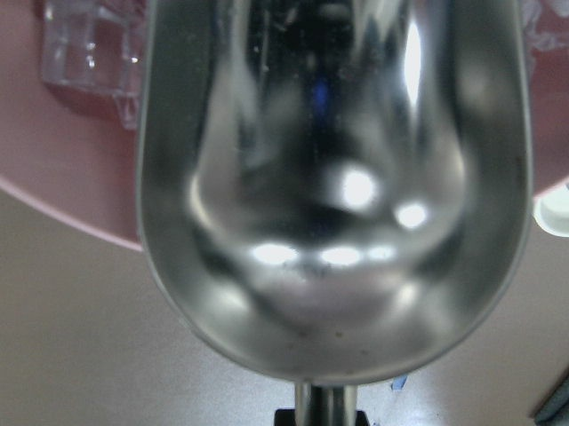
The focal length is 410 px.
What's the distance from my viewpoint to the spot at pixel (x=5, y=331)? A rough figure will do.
26 centimeters
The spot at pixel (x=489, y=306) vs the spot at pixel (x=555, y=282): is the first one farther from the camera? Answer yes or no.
no
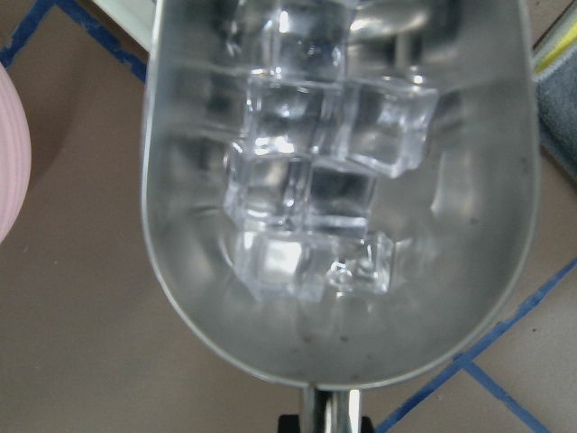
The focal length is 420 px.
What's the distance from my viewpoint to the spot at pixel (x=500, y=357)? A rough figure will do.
34 centimeters
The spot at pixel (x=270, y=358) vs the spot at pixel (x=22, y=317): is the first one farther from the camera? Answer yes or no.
no
